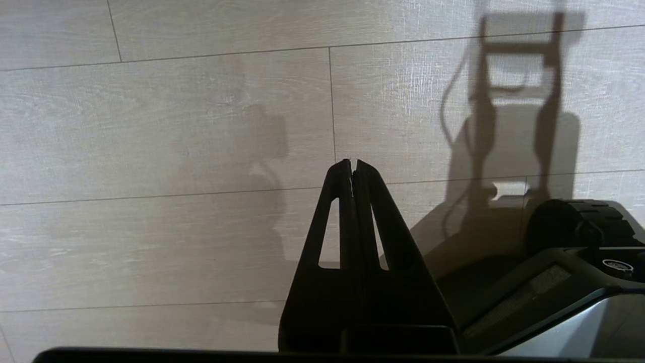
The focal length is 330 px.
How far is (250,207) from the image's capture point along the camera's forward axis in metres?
0.508

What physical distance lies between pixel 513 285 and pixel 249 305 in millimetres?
407

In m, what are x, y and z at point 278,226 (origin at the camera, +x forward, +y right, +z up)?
(0.516, -0.070, -0.065)

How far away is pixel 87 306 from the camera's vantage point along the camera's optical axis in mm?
575

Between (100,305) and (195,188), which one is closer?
(195,188)

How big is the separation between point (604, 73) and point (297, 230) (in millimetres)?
482

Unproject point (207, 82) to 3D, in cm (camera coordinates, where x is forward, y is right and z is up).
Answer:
(45.5, -16.0, 14.2)

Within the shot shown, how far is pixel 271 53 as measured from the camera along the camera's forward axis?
441mm

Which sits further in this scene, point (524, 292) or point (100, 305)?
point (100, 305)

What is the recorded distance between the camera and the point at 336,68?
44.5cm

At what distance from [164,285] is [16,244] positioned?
0.819ft

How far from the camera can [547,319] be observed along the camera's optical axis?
276mm

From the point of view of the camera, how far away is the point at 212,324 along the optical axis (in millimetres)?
571

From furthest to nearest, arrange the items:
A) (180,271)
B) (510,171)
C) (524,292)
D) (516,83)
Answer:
(180,271) → (510,171) → (516,83) → (524,292)

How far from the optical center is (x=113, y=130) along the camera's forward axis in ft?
1.571

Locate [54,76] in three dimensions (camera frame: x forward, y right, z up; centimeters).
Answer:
(45.8, -37.7, 15.2)

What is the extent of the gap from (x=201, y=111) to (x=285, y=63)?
138 millimetres

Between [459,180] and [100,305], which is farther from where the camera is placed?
[100,305]

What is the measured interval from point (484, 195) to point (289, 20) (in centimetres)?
37.5

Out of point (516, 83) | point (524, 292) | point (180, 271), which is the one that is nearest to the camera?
point (524, 292)

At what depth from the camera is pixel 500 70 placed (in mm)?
440

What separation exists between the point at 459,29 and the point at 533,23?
0.313 feet

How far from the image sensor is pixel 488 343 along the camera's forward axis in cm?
30.2
